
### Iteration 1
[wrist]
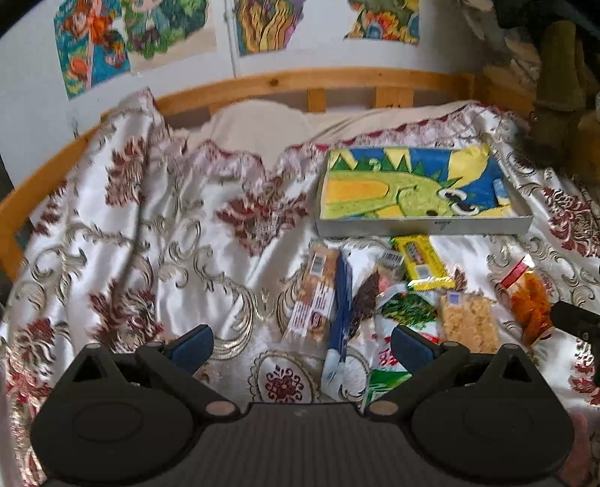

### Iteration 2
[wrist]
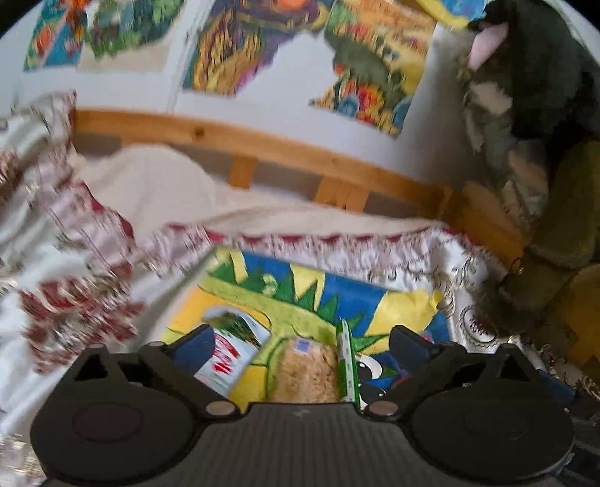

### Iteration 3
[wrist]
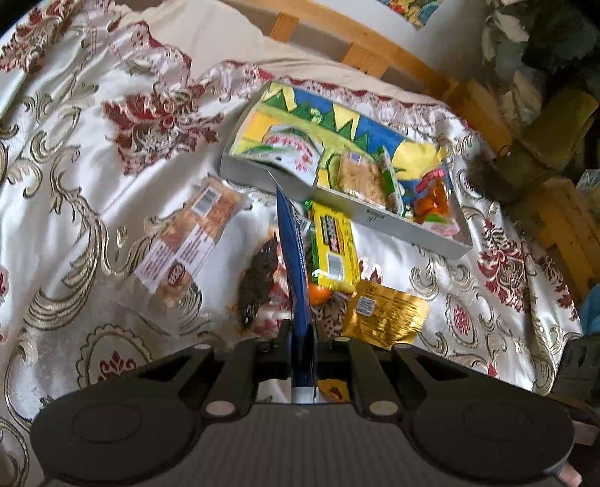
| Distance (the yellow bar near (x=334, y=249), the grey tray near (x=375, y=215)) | 3.3 inches. |
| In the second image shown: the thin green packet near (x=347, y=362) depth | 10.3 inches. |
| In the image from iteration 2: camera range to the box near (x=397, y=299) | 15.9 inches. |
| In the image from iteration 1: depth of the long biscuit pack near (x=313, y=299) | 11.4 inches. |
